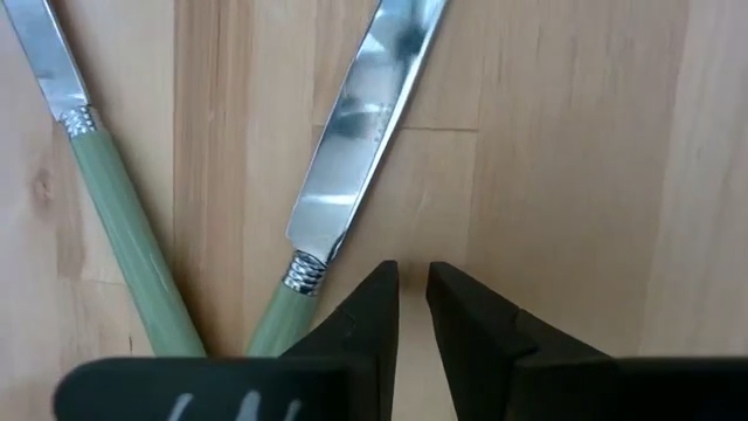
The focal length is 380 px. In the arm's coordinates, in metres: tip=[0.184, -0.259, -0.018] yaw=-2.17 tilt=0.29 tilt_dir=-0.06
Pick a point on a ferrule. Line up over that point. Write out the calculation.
Ferrule: at (306, 271)
Spot straight below the gripper: (412, 280)
Gap right in the picture ≈ -0.024 m
Gap up in the picture ≈ 0.007 m
Picture right, in the arm's axes = (cos(yaw), sin(yaw)) = (cos(-2.17), sin(-2.17)) = (-0.564, -0.826)
Picture up, in the arm's axes = (-sin(yaw), cos(yaw)) = (0.826, -0.564)
Move = gap right × picture right + gap up × picture up = -0.024 × (-0.564, -0.826) + 0.007 × (0.826, -0.564) = (0.019, 0.016) m
Goal = tip + move = (0.184, -0.259) + (0.019, 0.016) = (0.203, -0.243) m
Length of the move = √(0.019² + 0.016²) = 0.025 m
Lined up already (within 0.02 m)? 0.025 ≥ 0.02, so no
